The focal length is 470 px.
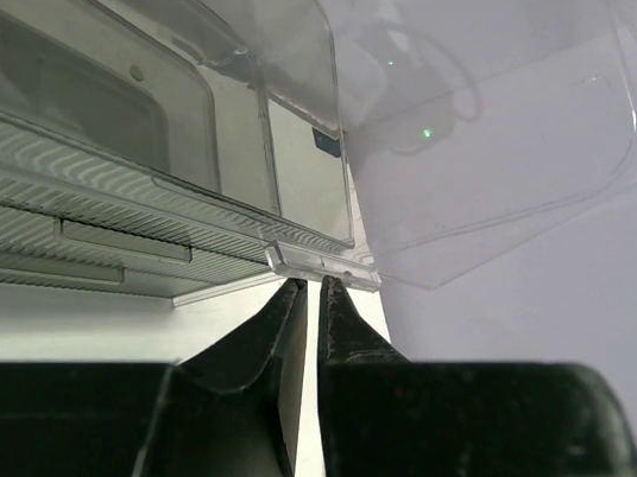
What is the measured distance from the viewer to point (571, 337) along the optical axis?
0.64 metres

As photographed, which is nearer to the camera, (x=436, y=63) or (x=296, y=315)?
(x=296, y=315)

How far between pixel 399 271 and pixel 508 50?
1.184 feet

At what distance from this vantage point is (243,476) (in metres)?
0.06

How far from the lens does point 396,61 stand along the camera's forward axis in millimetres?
596

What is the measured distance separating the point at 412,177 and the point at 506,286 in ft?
0.75

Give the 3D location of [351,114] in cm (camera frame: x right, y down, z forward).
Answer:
(5.1, -19.3, 72.3)

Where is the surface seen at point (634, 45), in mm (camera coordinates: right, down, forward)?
(439, -268, 627)

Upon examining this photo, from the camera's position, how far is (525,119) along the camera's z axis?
2.259 feet

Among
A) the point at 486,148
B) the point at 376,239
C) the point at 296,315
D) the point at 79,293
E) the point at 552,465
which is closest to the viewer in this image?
the point at 552,465

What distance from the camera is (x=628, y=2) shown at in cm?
55.5

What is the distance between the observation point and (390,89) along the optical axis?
0.67 metres

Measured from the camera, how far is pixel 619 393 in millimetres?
612

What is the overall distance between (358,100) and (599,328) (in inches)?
18.39

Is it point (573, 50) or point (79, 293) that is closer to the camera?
point (79, 293)

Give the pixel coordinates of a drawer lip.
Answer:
(316, 264)

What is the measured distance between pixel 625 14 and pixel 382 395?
0.73 meters

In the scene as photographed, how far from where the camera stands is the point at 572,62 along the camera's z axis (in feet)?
2.14
